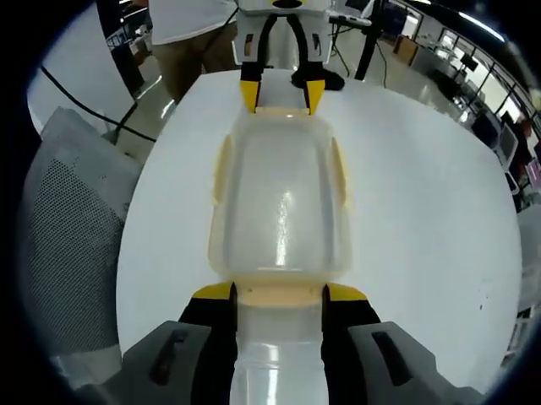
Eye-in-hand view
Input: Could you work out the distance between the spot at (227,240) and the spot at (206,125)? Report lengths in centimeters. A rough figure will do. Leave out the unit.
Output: 18
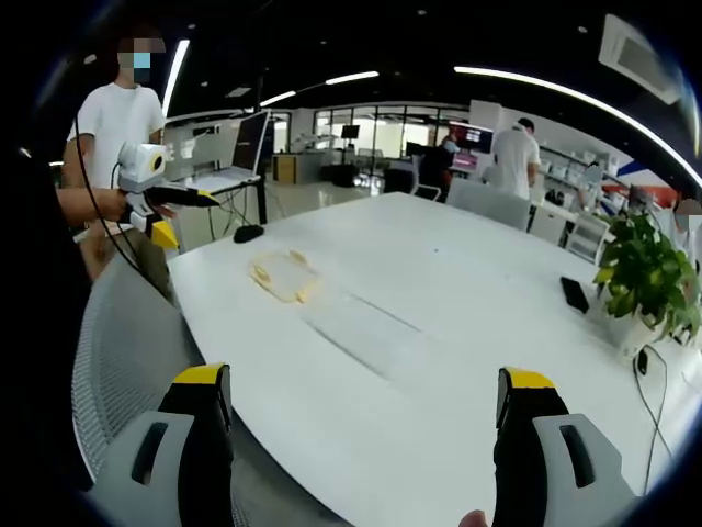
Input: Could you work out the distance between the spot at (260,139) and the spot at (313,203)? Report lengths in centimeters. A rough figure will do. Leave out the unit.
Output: 307
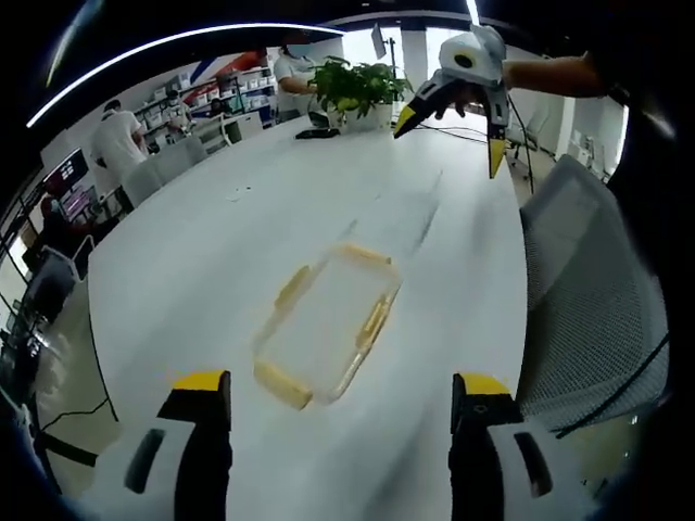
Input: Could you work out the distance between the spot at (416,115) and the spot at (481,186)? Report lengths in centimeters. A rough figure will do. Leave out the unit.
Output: 30
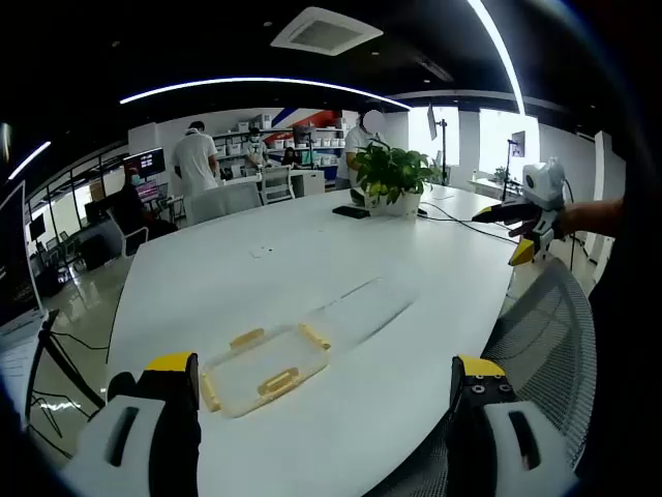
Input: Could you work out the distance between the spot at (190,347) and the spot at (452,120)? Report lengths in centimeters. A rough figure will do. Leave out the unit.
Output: 650
